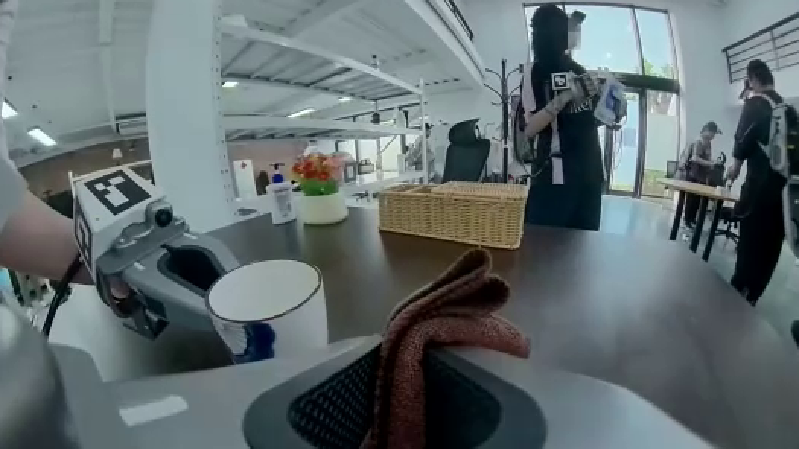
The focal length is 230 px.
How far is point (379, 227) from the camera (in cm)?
52.7
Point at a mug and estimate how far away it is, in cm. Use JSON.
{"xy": [291, 326], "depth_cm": 12.8}
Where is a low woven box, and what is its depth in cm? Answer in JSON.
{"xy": [484, 215], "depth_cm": 40.4}
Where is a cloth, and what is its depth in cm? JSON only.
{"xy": [454, 309], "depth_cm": 9.8}
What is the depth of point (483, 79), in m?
4.484
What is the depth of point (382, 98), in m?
2.372
